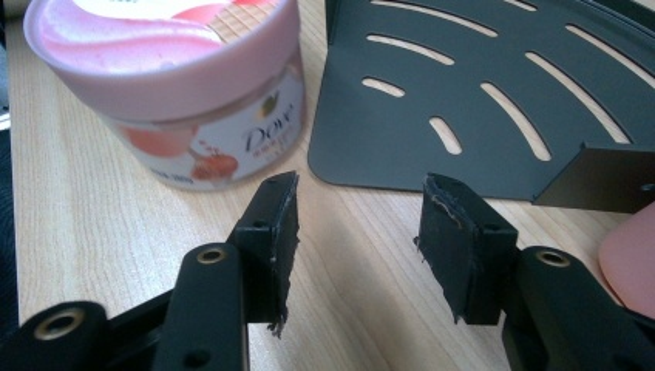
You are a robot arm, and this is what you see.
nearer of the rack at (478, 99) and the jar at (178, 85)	the jar
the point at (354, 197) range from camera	0.153 m
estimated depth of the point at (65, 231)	0.150 m
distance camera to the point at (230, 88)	0.111 m
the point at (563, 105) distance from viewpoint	0.174 m
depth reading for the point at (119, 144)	0.175 m
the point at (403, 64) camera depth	0.196 m
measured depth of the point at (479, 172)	0.154 m
